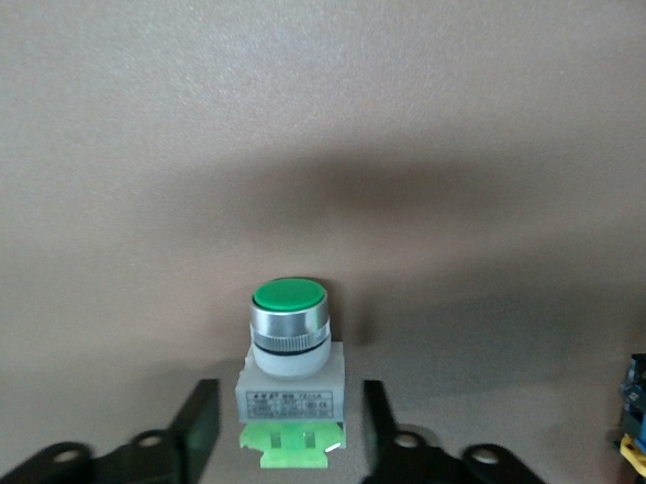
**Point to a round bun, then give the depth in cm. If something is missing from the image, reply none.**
none

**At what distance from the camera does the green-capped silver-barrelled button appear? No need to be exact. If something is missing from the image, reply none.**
I'd say 14 cm.

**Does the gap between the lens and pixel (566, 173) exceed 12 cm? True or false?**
True.

